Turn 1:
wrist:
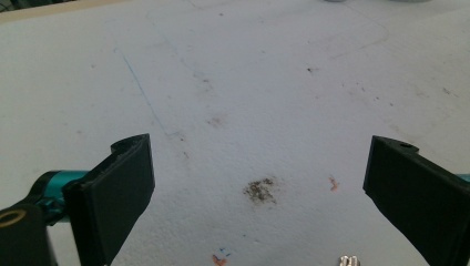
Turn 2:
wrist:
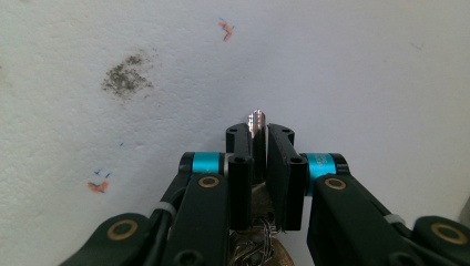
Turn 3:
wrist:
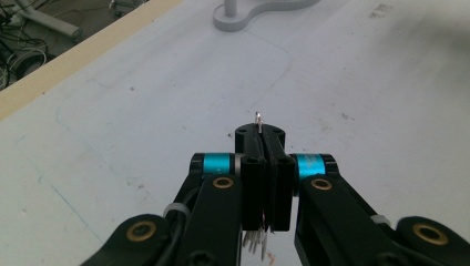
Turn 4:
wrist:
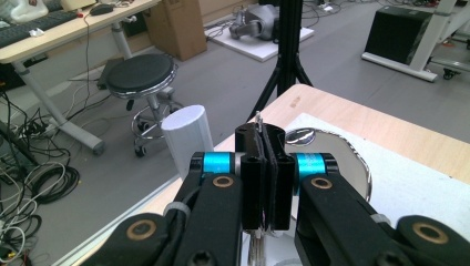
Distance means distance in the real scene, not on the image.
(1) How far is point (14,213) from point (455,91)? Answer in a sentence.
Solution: My estimate is 252.6 cm.
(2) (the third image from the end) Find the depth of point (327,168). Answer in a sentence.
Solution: I'd say 8.0 cm.
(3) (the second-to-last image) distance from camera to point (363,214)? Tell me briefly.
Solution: Around 5.9 cm.
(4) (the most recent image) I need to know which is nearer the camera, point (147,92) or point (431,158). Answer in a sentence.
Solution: The closer one is point (431,158).
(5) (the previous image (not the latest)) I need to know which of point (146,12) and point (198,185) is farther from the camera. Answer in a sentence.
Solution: Point (146,12) sits farther back.
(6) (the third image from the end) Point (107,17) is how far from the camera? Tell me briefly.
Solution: Approximately 12.4 cm.
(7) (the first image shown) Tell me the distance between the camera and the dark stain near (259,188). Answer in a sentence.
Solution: I'd say 17.4 cm.
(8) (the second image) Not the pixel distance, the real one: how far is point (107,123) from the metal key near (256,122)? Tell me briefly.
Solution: 7.1 cm or so.
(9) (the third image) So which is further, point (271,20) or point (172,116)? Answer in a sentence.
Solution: It's point (271,20).
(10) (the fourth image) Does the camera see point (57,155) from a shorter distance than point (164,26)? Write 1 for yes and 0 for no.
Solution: 1
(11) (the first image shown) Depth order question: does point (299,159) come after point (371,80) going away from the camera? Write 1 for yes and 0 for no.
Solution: 0
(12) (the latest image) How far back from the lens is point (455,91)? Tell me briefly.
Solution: Around 150.4 cm.
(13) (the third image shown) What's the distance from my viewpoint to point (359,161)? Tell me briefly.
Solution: Roughly 27.0 cm from the viewpoint.
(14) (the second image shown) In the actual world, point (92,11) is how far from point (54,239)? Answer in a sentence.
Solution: They're about 11.2 cm apart.
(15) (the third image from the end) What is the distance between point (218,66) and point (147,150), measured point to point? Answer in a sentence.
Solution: That's roughly 5.4 cm.
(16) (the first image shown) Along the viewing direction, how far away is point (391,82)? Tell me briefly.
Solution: 26.0 cm, roughly.
